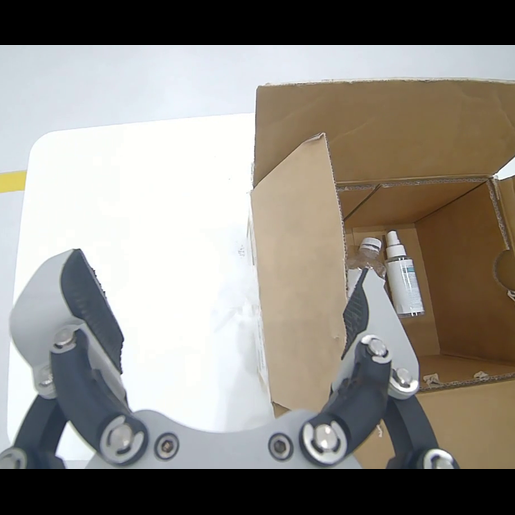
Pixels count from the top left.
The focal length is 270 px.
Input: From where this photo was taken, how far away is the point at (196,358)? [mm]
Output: 423
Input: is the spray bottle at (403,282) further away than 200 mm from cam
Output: Yep
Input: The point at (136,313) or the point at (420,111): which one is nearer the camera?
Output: point at (420,111)
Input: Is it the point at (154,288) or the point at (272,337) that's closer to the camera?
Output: point at (272,337)
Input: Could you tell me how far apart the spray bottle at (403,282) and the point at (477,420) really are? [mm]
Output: 215
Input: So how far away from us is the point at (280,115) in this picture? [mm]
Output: 239
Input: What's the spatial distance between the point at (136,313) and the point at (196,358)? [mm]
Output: 124
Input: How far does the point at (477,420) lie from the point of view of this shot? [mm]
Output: 264
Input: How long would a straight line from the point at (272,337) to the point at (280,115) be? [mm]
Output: 208
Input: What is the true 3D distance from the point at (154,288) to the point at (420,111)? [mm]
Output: 417
